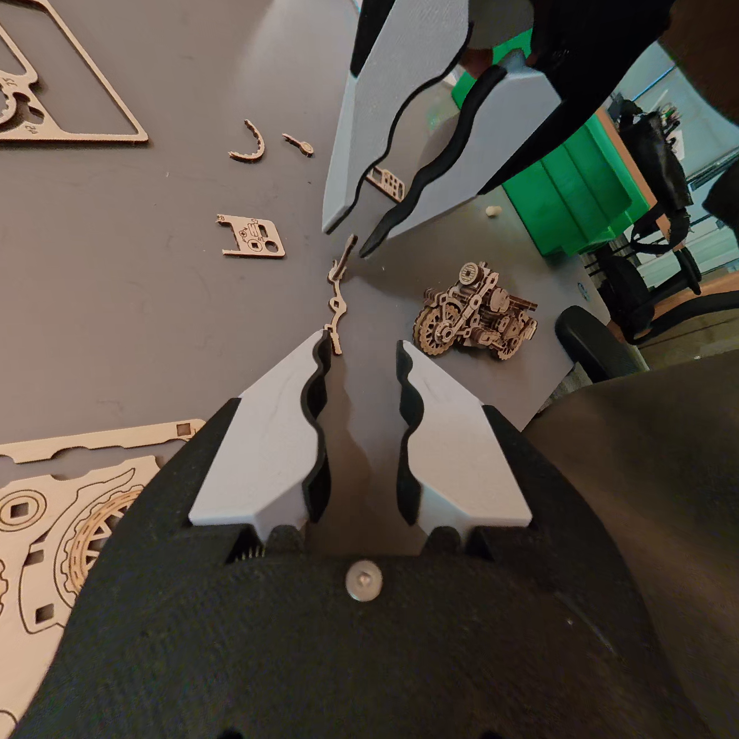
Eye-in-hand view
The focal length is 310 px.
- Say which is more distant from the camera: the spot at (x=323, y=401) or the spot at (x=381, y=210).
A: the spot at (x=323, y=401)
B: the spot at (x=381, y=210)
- B
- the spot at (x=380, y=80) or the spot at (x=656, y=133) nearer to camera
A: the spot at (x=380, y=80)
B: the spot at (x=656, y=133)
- A
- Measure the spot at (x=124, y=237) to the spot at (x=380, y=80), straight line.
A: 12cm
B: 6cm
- A
